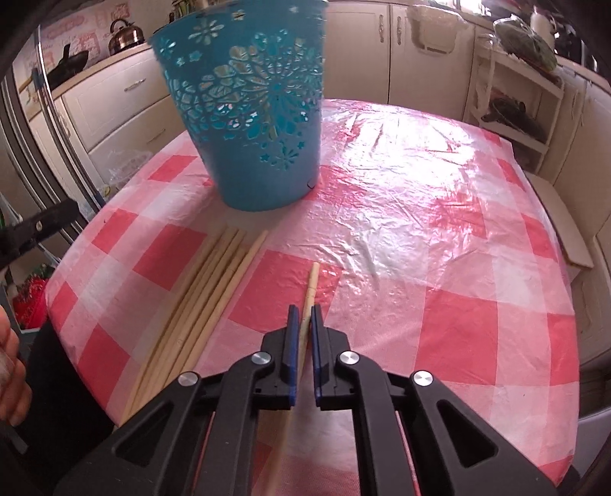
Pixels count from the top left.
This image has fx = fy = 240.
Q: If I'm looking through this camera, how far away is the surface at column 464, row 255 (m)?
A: 0.142 m
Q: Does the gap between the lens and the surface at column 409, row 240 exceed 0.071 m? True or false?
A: true
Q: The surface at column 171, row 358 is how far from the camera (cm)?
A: 11.6 cm
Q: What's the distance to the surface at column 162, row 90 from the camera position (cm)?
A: 85.6 cm
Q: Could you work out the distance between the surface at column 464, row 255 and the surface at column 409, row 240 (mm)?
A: 44 mm
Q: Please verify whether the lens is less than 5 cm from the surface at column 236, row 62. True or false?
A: false
